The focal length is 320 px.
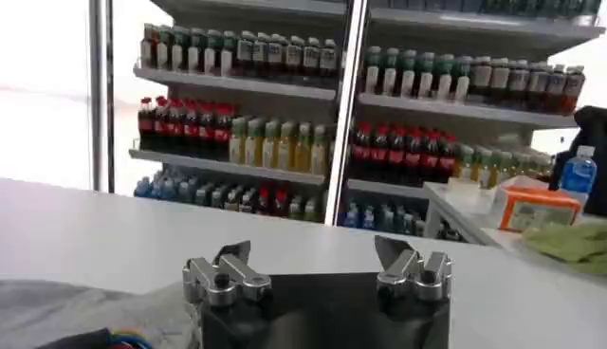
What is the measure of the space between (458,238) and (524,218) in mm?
680

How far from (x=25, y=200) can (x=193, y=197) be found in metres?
0.90

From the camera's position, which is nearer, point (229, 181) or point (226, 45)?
point (226, 45)

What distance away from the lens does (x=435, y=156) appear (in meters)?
1.30

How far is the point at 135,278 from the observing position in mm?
365

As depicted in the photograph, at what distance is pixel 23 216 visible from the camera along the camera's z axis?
1.597ft

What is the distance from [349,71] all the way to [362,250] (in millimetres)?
801

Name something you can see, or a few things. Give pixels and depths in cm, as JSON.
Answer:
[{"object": "shirt", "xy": [77, 309], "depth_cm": 30.0}]

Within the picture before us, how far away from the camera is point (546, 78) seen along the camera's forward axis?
4.001 feet

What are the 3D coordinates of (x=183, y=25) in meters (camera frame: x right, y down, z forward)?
(-0.650, -0.816, 1.640)

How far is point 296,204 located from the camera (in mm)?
1397

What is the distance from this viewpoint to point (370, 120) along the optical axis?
1.54m

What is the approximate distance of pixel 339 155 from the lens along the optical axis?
3.938 feet

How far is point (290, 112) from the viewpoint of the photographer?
1.65 metres

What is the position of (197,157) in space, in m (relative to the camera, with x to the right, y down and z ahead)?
(-0.475, -0.098, 1.363)

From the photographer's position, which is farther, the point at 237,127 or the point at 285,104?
the point at 285,104

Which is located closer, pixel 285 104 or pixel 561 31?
pixel 561 31

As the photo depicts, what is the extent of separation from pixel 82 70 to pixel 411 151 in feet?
6.97
